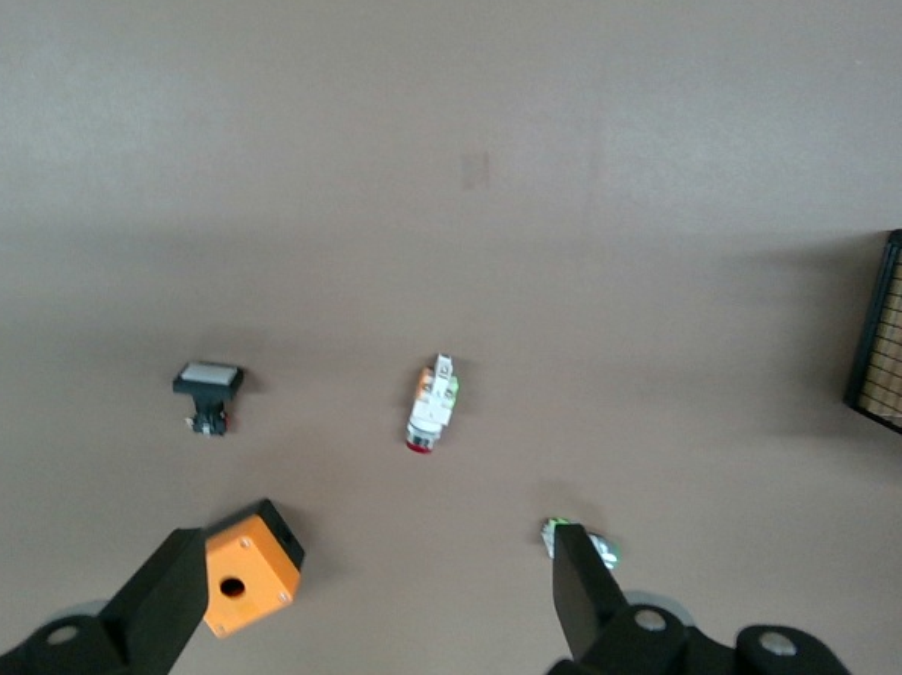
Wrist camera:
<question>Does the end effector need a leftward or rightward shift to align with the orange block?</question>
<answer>left</answer>
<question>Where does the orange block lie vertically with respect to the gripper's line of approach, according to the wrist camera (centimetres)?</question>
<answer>16.1 down</answer>
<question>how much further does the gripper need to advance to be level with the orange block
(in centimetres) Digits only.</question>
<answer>30.5</answer>
